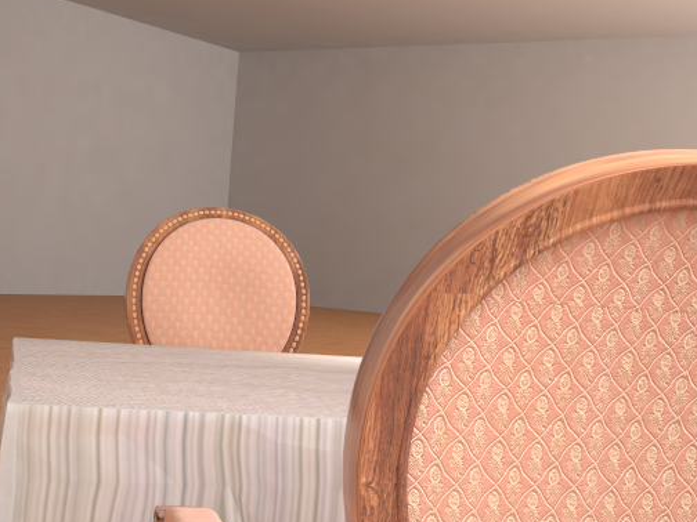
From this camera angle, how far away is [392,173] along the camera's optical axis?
18380 mm

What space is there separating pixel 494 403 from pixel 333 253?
1808cm

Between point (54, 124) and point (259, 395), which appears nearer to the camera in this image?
point (259, 395)

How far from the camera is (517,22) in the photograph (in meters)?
16.1

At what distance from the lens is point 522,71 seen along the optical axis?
57.1 feet

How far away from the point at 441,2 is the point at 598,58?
292 centimetres

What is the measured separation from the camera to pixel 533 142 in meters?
17.3

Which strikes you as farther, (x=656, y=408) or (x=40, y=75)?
(x=40, y=75)

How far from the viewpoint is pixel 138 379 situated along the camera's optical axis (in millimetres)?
1517

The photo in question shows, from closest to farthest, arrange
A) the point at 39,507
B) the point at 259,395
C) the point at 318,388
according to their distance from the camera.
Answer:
1. the point at 39,507
2. the point at 259,395
3. the point at 318,388

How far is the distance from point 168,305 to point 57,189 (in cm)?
1443

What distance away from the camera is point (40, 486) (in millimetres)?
1218

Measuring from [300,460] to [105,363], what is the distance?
48 centimetres

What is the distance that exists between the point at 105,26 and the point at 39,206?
281 centimetres

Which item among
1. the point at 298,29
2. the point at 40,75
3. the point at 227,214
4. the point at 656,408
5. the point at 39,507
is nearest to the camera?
the point at 656,408

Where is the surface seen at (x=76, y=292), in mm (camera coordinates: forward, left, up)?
(16886, 3791, -435)

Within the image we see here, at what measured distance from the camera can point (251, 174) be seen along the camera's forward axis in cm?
1965

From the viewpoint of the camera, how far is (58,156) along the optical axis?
16382 millimetres

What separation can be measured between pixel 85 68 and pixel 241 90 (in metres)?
3.62

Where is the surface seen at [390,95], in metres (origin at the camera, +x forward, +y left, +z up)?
(18.43, -0.62, 2.48)

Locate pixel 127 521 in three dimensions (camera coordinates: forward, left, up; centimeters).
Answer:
(124, 22, -27)

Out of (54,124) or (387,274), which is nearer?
(54,124)

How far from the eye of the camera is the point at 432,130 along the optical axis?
18.1m
